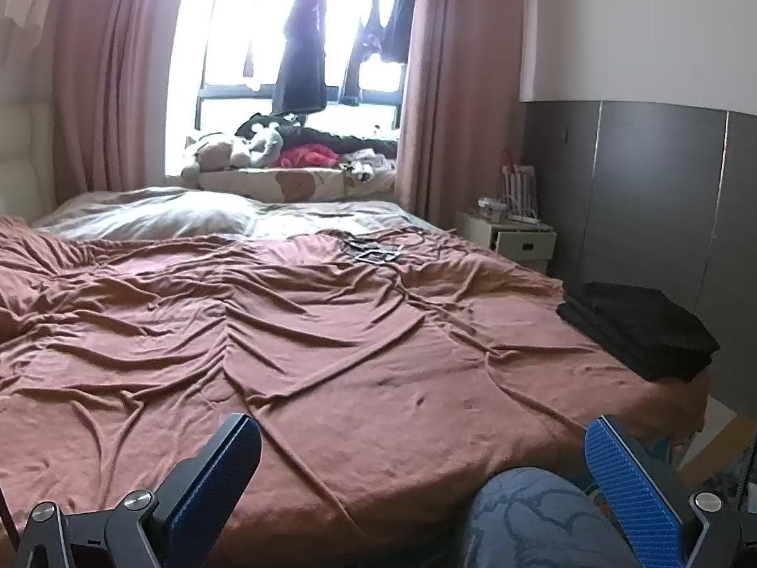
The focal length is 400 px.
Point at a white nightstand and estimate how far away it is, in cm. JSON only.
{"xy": [520, 242], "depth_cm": 187.0}
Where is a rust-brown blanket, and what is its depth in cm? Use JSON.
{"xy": [407, 381], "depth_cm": 51.3}
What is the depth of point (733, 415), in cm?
113.6
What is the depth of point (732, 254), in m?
1.113
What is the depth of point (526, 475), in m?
0.337
